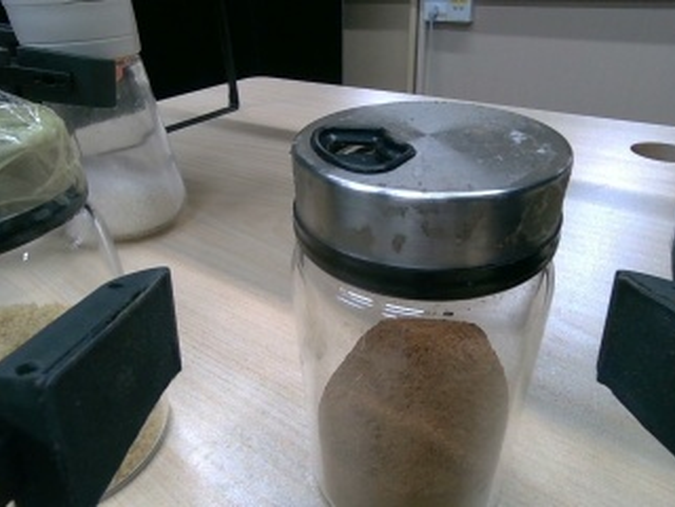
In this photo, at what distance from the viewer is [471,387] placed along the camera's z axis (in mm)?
93

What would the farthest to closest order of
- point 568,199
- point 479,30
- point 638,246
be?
point 479,30 > point 568,199 > point 638,246

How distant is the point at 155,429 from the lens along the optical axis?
15.5 cm

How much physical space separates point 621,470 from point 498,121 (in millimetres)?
121

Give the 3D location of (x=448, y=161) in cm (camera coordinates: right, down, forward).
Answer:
(2.0, -1.6, 8.2)

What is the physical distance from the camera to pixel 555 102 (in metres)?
1.51

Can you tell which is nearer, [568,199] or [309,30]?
[568,199]

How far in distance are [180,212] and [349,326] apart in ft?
0.82

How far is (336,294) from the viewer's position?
0.296 ft

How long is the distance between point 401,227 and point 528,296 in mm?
32

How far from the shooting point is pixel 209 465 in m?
0.15

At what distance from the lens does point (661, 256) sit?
9.67 inches

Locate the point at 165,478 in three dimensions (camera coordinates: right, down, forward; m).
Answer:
(-0.056, 0.073, 0.148)

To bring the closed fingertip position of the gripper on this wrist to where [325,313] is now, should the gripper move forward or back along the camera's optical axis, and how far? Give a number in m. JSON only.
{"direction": "back", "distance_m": 0.017}

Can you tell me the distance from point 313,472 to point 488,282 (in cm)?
9.9

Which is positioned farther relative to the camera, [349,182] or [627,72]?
[627,72]

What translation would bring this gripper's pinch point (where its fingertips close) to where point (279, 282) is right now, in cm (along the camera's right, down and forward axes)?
(-4.0, 0.8, 12.7)

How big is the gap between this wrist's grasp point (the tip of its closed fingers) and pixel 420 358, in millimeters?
28

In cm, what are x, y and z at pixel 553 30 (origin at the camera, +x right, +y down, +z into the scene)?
(68.1, -70.0, 142.4)

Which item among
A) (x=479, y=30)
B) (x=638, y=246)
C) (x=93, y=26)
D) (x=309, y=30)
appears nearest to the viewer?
(x=93, y=26)

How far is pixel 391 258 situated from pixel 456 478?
6.4 centimetres

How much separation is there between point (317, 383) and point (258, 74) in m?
1.13

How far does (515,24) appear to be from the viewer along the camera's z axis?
4.865 feet

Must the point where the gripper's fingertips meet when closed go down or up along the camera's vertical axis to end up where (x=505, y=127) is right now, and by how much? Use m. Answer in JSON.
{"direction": "up", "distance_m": 0.033}

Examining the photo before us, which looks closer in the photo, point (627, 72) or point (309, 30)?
point (309, 30)

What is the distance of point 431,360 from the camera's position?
0.290 feet

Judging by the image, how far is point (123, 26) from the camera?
23.9 cm
